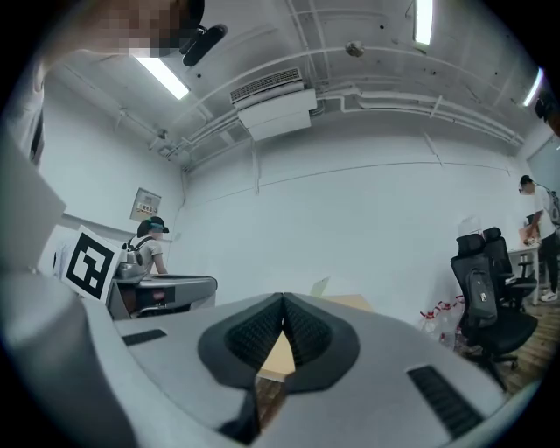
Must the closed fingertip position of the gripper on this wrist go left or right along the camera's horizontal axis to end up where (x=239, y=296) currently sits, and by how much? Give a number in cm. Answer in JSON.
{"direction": "left", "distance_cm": 52.3}

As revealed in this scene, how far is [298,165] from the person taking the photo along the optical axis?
1.703 m

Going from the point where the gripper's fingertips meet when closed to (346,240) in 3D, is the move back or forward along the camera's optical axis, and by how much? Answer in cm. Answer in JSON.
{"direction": "forward", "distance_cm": 117.2}

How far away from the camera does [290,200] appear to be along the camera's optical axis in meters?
1.591

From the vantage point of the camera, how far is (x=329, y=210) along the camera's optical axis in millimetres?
1413

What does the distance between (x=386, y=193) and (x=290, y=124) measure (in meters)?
1.517

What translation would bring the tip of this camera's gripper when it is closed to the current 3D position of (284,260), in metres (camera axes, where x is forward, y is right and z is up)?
(1.325, 0.040, -0.338)

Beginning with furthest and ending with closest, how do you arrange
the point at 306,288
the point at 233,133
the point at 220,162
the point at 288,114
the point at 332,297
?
the point at 220,162 > the point at 233,133 > the point at 288,114 > the point at 306,288 > the point at 332,297

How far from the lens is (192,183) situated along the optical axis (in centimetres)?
243.9

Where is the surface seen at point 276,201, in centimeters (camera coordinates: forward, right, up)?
(164.9, -6.2, 29.5)

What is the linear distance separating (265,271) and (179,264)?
1745 mm

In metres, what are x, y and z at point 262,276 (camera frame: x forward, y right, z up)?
(1.465, -0.229, -0.603)

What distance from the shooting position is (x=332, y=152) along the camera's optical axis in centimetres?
158.7

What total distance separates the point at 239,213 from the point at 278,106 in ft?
4.948

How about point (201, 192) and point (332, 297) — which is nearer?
point (332, 297)

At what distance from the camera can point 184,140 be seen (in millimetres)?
1736

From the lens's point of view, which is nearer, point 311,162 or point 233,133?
point 311,162

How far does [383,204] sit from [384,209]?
0.062 metres

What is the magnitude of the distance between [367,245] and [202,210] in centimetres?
246.2

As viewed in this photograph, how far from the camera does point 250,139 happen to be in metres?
1.968

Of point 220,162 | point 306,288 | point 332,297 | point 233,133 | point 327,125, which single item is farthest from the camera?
point 220,162

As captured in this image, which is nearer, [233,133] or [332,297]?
[332,297]

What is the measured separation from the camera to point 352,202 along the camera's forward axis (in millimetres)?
1351

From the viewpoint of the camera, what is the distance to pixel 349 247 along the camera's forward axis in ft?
4.109

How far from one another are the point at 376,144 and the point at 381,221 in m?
1.107

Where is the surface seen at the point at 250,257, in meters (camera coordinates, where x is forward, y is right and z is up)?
(1.573, -0.382, -0.402)

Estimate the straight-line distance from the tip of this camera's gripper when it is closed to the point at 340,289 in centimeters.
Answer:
135.4
